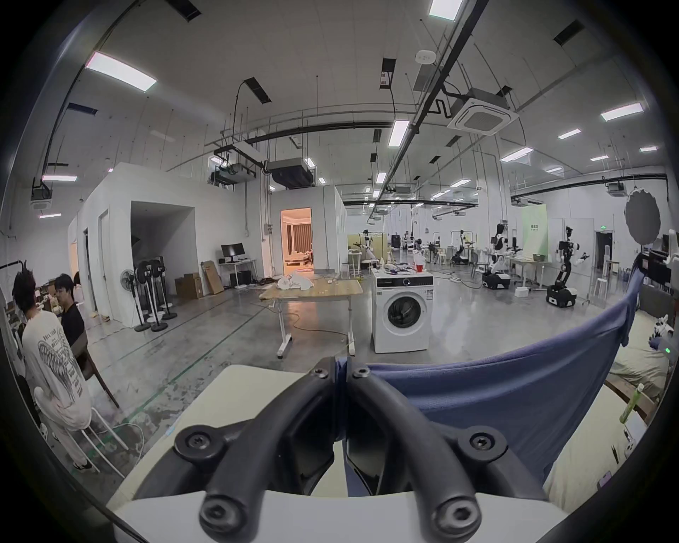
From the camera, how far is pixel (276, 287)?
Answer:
213.8 centimeters
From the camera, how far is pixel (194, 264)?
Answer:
434.8 centimeters
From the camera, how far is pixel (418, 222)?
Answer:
757.7 centimeters
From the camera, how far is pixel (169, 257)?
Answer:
436.6 centimeters
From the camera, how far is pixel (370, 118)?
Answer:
485.6 centimeters
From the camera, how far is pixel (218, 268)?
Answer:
509.9 centimeters
